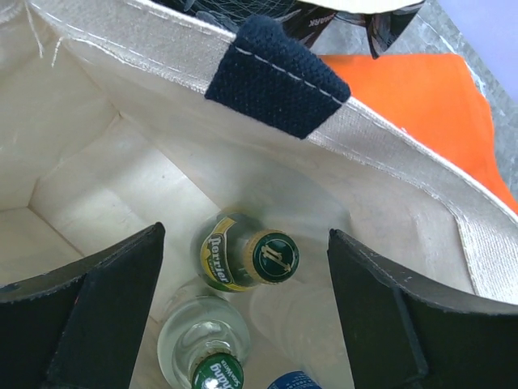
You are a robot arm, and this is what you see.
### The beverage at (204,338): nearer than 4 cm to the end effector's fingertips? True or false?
False

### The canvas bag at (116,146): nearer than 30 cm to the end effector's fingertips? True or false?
True

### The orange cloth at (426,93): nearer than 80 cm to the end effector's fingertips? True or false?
True

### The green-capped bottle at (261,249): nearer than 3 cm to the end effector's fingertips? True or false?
True

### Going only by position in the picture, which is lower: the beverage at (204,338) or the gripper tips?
The beverage at (204,338)

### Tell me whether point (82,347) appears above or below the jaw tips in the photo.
Below

